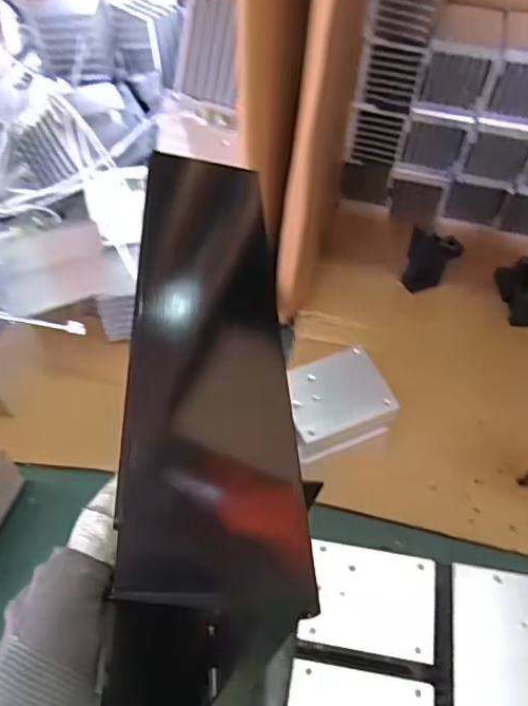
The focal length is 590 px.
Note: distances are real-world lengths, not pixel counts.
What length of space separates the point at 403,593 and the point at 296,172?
0.27 m

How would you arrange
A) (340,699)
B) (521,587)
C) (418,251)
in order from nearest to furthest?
1. (340,699)
2. (521,587)
3. (418,251)

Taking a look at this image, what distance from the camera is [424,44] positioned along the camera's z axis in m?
0.48

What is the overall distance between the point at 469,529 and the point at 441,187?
0.33 m

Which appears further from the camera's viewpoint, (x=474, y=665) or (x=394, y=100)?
(x=394, y=100)

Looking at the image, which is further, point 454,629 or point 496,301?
point 496,301

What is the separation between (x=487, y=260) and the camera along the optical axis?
560mm

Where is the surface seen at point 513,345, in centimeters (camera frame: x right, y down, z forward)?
(21.5, -0.6, 50.4)

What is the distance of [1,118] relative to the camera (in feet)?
1.43

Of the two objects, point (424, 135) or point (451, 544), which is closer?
point (451, 544)

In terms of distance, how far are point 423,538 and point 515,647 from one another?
106mm

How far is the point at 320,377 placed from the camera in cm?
39.8

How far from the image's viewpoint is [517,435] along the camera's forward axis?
43.8 centimetres

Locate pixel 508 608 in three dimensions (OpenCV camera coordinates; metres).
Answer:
(0.133, 0.139, 0.310)

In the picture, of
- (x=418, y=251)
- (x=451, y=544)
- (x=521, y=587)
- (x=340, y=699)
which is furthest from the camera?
(x=418, y=251)

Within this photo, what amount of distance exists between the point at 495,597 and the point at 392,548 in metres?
0.09

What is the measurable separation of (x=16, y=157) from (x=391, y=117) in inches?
12.29

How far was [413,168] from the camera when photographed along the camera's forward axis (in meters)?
0.56

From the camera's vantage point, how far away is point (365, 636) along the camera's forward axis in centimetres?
30.3

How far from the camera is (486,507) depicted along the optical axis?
40.3cm

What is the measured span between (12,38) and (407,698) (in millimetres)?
567

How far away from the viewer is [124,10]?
47.5cm

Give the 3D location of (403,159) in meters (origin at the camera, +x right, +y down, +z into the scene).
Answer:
(0.129, -0.177, 0.554)
